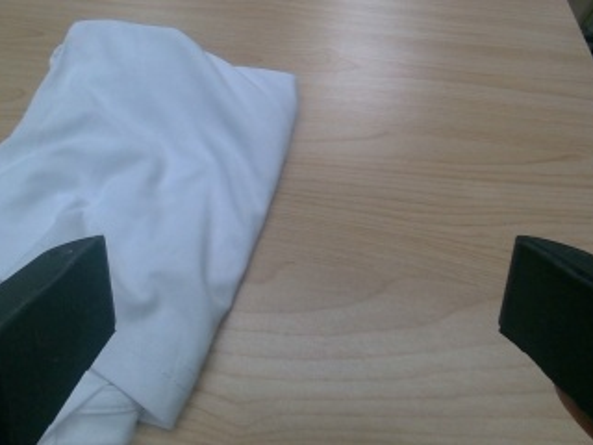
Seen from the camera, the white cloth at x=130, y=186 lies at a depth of 0.20 metres.
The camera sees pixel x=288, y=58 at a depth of 0.28 metres.
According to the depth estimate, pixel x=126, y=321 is 0.16 metres from the camera.
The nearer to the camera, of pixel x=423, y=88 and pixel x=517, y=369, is pixel x=517, y=369.
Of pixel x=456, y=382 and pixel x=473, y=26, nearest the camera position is pixel x=456, y=382.
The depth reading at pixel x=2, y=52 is 0.27 metres.
